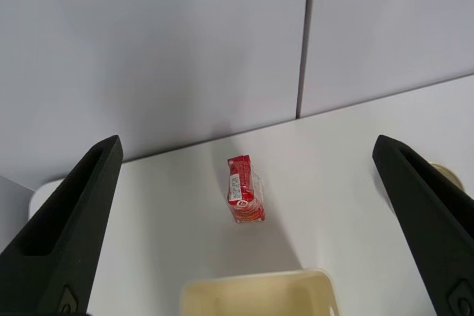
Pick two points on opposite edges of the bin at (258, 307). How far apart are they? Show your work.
Actual size ≈ 12.3 cm
Opposite edges: (180, 307), (337, 305)
Apparent size = √((337 - 180)² + (307 - 305)²) = 157 px
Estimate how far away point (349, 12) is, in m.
0.307
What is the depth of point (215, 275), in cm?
39.1
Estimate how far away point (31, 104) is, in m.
0.333
